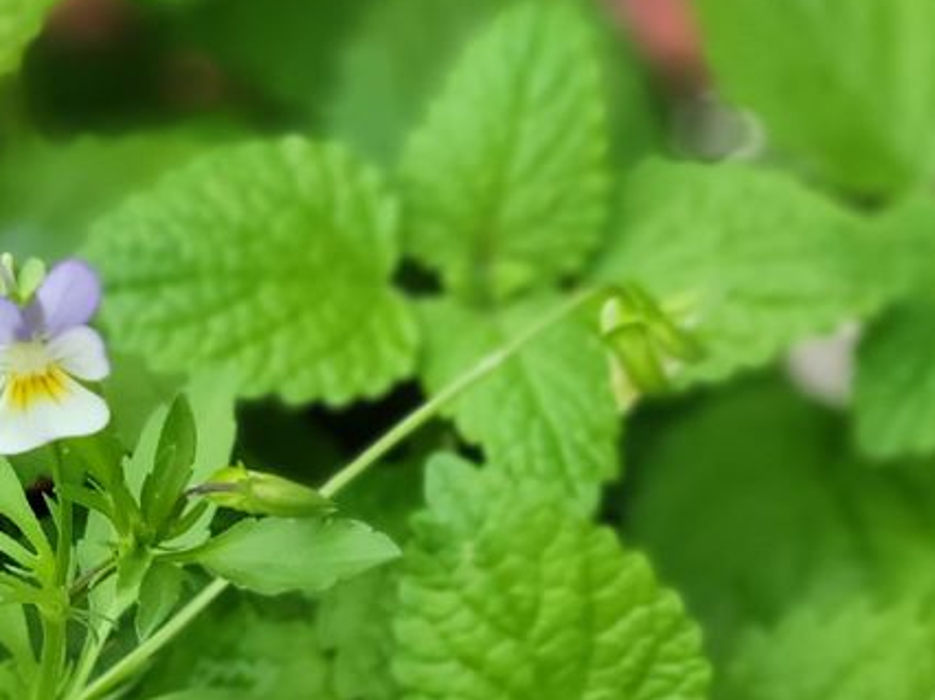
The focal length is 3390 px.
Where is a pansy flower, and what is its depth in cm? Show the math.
Position in the image: (29, 354)
Edges: (9, 257), (44, 444)
Span in pixels = sqrt((44 - 9)**2 + (444 - 257)**2) = 190 px
Real span ~ 1.8 cm
Depth = focal length * real span / span in pixels = 3390 * 1.8 / 190 = 32.1 cm
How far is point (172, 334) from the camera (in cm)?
35.6
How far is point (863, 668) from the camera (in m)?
0.359
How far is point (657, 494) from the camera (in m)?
0.399
